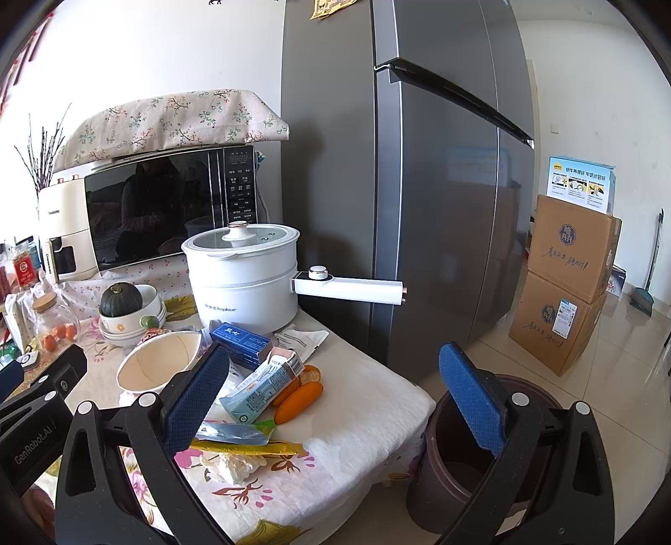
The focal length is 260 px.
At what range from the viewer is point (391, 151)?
0.42 m

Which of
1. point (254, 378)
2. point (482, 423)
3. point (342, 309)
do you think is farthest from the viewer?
point (342, 309)

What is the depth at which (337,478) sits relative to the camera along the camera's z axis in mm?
216

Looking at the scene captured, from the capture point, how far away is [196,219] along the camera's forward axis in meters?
0.56

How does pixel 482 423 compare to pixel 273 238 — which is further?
pixel 273 238

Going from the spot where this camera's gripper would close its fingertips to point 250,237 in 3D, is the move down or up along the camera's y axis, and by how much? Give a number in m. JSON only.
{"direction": "up", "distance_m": 0.105}

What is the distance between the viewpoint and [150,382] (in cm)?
28.9

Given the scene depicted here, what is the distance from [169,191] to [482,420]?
0.66 meters

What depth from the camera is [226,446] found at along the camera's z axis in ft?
0.69

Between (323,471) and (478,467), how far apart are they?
453mm

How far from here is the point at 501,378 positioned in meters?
0.37

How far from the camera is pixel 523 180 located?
0.73 m

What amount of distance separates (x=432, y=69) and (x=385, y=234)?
1.224ft

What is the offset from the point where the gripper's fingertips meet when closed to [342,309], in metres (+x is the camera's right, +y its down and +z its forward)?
(0.016, 0.061, 0.574)

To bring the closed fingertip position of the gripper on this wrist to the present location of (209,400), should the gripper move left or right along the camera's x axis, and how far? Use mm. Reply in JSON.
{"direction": "left", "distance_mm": 50}

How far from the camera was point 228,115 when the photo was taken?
48.1cm

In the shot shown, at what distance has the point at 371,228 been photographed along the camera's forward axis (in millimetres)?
527

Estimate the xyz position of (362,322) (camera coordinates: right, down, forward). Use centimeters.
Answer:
(6.5, 12.0, 63.1)

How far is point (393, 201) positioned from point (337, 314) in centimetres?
38.4

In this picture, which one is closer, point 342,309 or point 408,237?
point 408,237

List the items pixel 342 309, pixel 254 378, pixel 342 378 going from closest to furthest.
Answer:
pixel 254 378
pixel 342 378
pixel 342 309

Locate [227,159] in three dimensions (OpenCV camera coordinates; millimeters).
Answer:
(-258, -274, 538)

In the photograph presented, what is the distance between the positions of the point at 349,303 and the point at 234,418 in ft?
1.45

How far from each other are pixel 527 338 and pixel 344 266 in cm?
81.9

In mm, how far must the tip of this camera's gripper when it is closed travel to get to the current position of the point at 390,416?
241

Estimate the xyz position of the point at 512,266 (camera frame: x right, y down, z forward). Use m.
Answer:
(0.713, -0.032, 0.868)

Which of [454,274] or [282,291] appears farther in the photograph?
[454,274]
